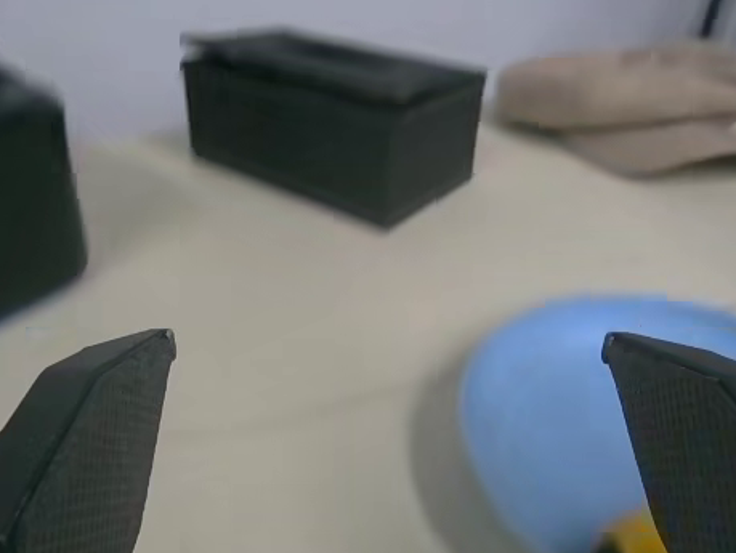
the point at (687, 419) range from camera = 8.0 cm
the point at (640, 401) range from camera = 9.2 cm
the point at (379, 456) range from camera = 24.8 cm
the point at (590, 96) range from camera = 53.8 cm
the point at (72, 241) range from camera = 34.5 cm
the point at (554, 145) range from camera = 58.4 cm
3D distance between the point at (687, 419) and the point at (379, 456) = 18.0 cm
